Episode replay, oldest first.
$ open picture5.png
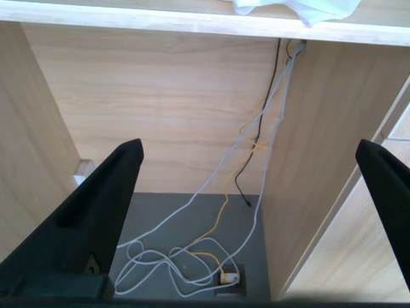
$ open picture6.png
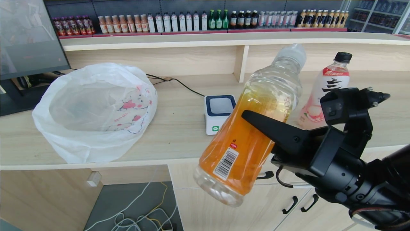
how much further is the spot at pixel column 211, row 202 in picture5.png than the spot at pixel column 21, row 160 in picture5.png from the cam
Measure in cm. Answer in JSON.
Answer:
{"value_cm": 42.8}
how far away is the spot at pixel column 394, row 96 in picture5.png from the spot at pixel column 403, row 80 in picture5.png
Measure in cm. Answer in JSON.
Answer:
{"value_cm": 2.3}
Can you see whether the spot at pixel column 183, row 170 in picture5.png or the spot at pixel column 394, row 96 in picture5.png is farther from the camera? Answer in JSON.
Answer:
{"value": "spot at pixel column 183, row 170 in picture5.png"}
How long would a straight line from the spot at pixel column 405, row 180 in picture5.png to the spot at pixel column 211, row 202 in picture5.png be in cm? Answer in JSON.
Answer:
{"value_cm": 117.8}
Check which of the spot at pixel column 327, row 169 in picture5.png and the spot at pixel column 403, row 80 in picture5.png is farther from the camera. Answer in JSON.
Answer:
{"value": "spot at pixel column 327, row 169 in picture5.png"}
